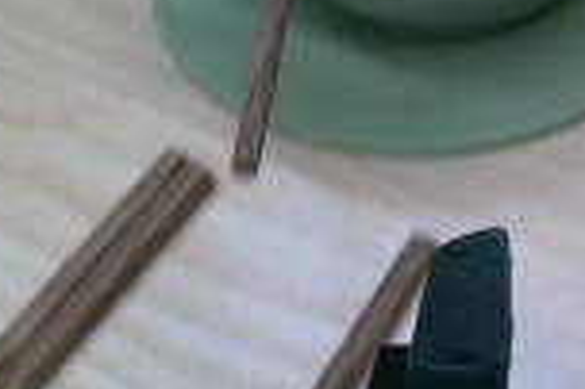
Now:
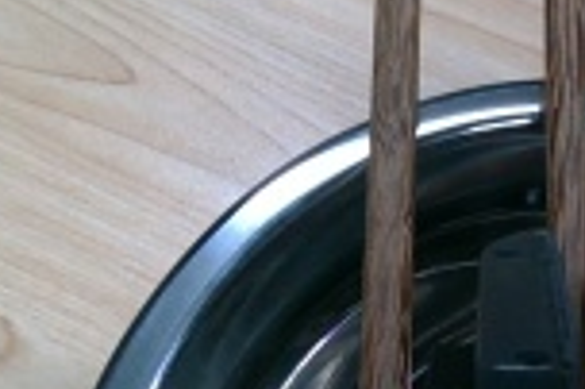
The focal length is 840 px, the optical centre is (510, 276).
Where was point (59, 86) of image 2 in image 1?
out of view
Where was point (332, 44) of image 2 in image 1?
out of view
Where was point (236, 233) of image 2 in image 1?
out of view
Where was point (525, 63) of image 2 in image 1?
out of view
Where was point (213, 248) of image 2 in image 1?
out of view
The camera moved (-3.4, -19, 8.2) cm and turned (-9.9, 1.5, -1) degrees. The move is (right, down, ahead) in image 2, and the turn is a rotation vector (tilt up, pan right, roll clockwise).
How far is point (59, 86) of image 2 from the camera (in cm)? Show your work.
In image 1: out of view, so can't triangulate
Estimated depth ≈ 18.9 cm
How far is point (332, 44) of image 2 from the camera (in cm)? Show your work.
In image 1: out of view, so can't triangulate
Estimated depth ≈ 19.7 cm
